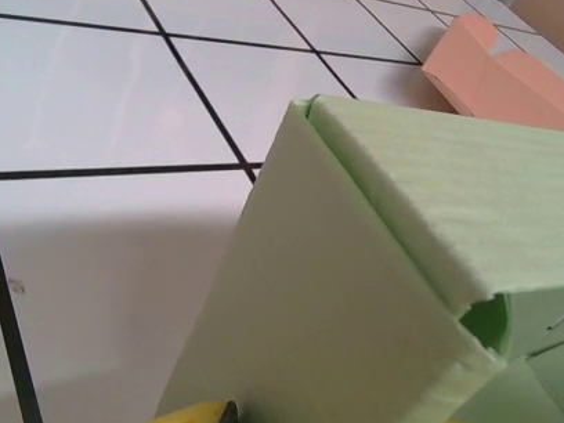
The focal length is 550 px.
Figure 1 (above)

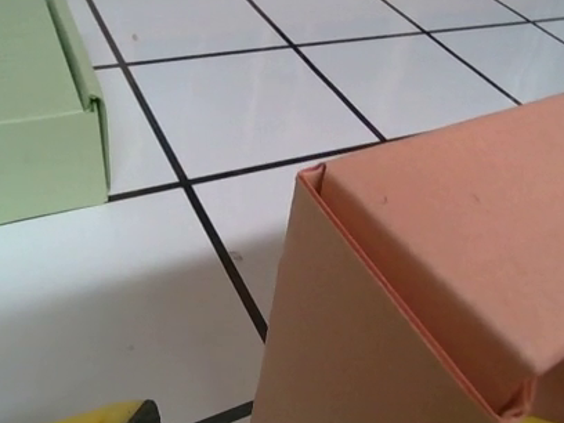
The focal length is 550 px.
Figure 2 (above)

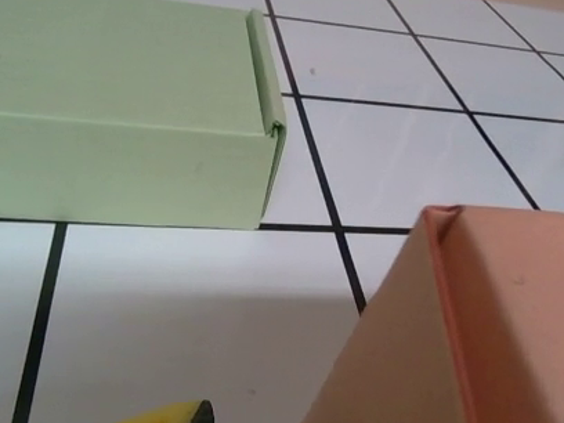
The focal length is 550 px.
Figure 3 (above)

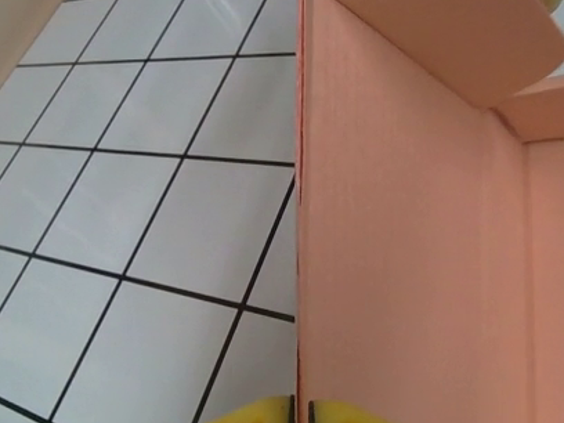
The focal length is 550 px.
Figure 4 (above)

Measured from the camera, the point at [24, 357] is 14.5 inches away.
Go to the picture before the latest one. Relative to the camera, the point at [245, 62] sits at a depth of 8.4 inches.
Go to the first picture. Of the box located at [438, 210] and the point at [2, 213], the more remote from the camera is the point at [2, 213].
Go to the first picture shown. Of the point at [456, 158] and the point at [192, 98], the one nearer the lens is the point at [456, 158].
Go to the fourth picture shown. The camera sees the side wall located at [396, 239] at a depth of 5.1 inches.
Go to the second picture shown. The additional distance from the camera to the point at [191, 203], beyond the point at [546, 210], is 5.9 inches.
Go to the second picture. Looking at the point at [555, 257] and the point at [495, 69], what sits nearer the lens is the point at [555, 257].
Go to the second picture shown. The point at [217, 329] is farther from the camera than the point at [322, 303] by 3.8 inches.
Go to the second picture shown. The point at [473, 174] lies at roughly 2.8 inches from the camera.
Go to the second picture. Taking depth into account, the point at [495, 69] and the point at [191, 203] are 8.8 inches apart.
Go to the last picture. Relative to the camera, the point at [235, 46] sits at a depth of 17.9 inches.
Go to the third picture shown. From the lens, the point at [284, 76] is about 11.7 inches away.
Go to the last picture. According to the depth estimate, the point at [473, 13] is 5.1 inches from the camera.
